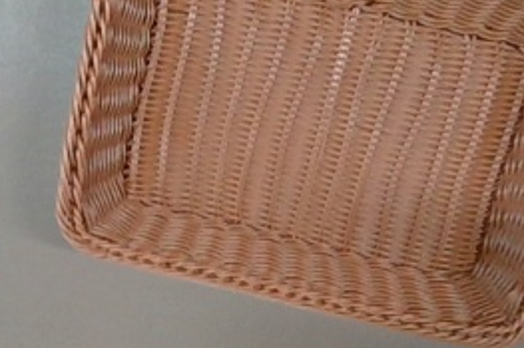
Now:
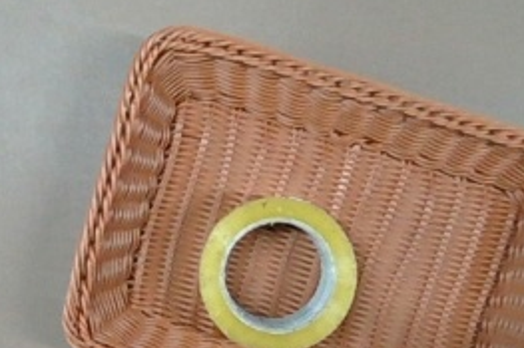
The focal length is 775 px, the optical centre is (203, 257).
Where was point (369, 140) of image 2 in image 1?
[369, 1]
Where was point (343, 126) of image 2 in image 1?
out of view
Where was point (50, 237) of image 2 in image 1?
[39, 130]
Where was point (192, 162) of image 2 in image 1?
[180, 38]
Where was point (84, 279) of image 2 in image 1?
[75, 170]
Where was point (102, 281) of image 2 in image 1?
[95, 172]
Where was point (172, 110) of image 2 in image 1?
out of view
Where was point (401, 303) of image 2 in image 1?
[410, 175]
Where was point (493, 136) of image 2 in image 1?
out of view
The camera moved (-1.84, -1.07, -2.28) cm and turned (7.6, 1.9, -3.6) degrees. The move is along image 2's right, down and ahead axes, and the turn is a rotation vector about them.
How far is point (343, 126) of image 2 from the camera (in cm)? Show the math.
In image 1: out of view, so can't triangulate
Depth by eye ~ 58.0 cm
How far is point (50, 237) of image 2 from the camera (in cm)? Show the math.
In image 1: (39, 130)
Lens distortion: small
Corrected for the turn = (39, 130) rotated by (-7.6, -1.9, 3.6) degrees = (19, 223)
Shift in x = 19 - 50 = -31 px
Pixels from centre = 19 - 203 = -184 px
Depth = (focal length * move right - pixels from centre * move ahead) / shift = (775 * (-1.84) - (-184) * (-2.28)) / (-31) = (-1426 - 419.52) / (-31) = -1845.52 / (-31) = 59.5 cm
